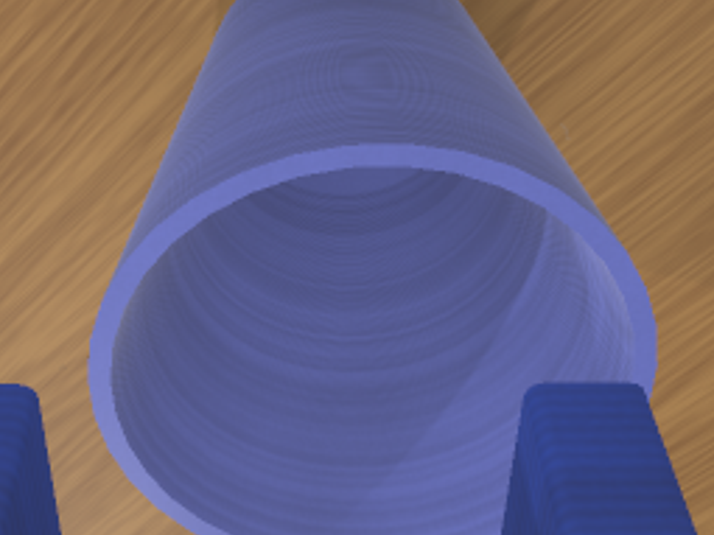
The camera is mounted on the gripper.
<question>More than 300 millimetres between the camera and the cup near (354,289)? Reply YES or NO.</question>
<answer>NO</answer>
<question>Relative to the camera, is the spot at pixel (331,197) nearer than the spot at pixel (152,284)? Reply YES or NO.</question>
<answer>NO</answer>
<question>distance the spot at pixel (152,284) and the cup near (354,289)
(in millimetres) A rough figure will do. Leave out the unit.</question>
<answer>55</answer>
